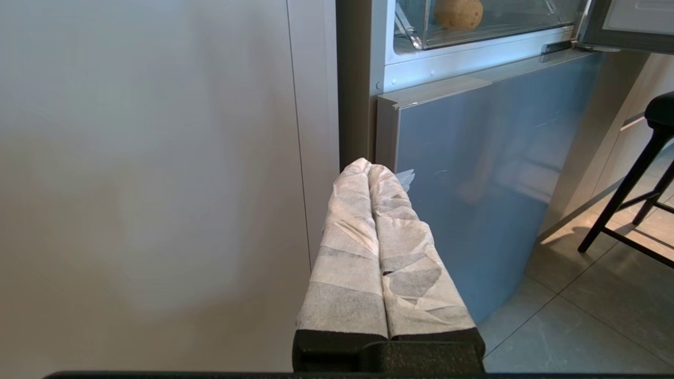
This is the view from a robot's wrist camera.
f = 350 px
[request] how far away is the spot at pixel 608,89 from the camera in this shot
Measure in centimetres. Use a full sentence.
[reply] From the viewpoint of this photo, the spot at pixel 608,89 is 106.4 cm away.
[request] Please compute the straight-line distance between the spot at pixel 604,184 and the spot at pixel 86,179. Measure in centimetres. Use a full sentence.
[reply] Between the spot at pixel 604,184 and the spot at pixel 86,179, the distance is 184.5 cm.
[request] Looking at this photo, what's the depth of the spot at pixel 604,184 in centimetres? Use a full sentence.
[reply] The depth of the spot at pixel 604,184 is 152.2 cm.
[request] So how far away from us is the spot at pixel 426,120 in this picture in centimetres? Use a full sentence.
[reply] The spot at pixel 426,120 has a depth from the camera of 49.5 cm.
